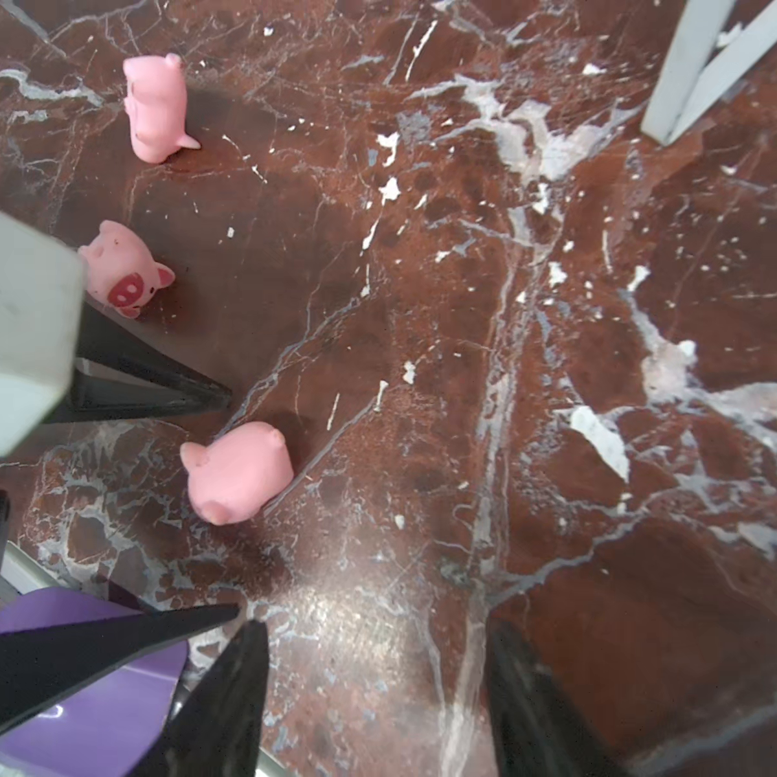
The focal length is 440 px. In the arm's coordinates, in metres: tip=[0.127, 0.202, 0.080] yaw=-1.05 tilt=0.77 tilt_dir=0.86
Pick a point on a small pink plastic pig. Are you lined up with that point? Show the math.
Small pink plastic pig: pixel (238, 471)
Spot straight below the gripper: (428, 584)
Gap right in the image ≈ -0.065 m
Gap up in the image ≈ 0.040 m
Image right, in the arm's axes = (cos(yaw), sin(yaw)) = (cos(-1.05), sin(-1.05)) = (0.498, -0.867)
Image up, in the arm's axes = (-sin(yaw), cos(yaw)) = (0.867, 0.498)
Move = gap right × image right + gap up × image up = -0.065 × (0.498, -0.867) + 0.040 × (0.867, 0.498) = (0.002, 0.076) m
New position = tip + move = (0.127, 0.202) + (0.002, 0.076) = (0.129, 0.278) m
Length of the move = √(0.002² + 0.076²) = 0.076 m
Lined up (within 0.02 m)? 0.076 ≥ 0.02, so no
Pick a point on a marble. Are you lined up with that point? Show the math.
Marble: pixel (627, 376)
Spot straight below the gripper: (428, 584)
Gap right in the image ≈ 0.075 m
Gap up in the image ≈ 0.069 m
Image right, in the arm's axes = (cos(yaw), sin(yaw)) = (cos(-1.05), sin(-1.05)) = (0.498, -0.867)
Image up, in the arm's axes = (-sin(yaw), cos(yaw)) = (0.867, 0.498)
Move = gap right × image right + gap up × image up = 0.075 × (0.498, -0.867) + 0.069 × (0.867, 0.498) = (0.097, -0.031) m
New position = tip + move = (0.127, 0.202) + (0.097, -0.031) = (0.224, 0.171) m
Length of the move = √(0.097² + (-0.031)²) = 0.102 m
Lined up (within 0.02 m)? 0.102 ≥ 0.02, so no
